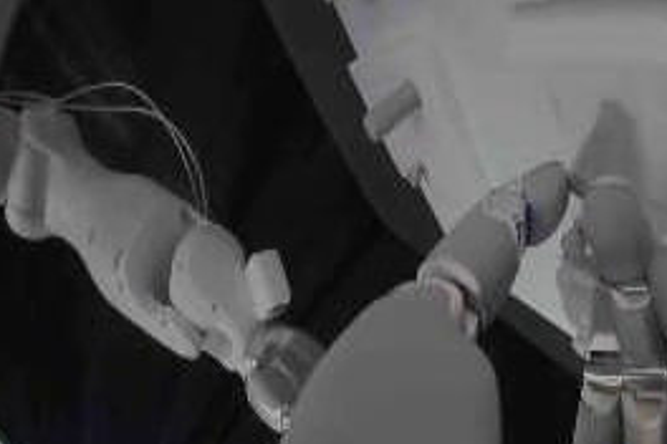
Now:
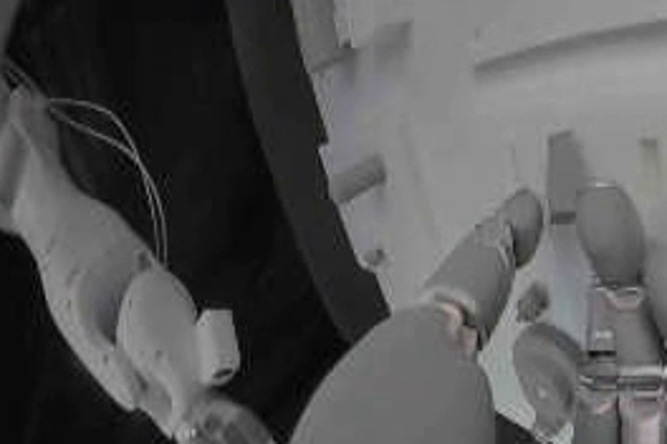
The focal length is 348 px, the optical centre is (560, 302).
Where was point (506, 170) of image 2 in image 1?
[550, 115]
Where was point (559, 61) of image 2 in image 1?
[610, 12]
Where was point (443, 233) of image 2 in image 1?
[485, 159]
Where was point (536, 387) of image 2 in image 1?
[579, 313]
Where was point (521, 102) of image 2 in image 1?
[566, 49]
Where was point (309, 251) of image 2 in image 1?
[348, 153]
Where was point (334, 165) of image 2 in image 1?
[367, 89]
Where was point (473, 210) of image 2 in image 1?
[516, 145]
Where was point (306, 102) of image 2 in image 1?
[329, 18]
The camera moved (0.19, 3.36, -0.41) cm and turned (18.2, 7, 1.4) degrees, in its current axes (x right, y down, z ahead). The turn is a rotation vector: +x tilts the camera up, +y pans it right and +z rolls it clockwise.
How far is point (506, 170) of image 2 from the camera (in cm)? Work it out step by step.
Same point in image 1: (550, 115)
Lens distortion: too large to triangulate
Estimated depth ≈ 16.2 cm
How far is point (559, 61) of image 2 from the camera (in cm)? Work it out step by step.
Same point in image 1: (610, 12)
Lens distortion: too large to triangulate
Estimated depth ≈ 12.6 cm
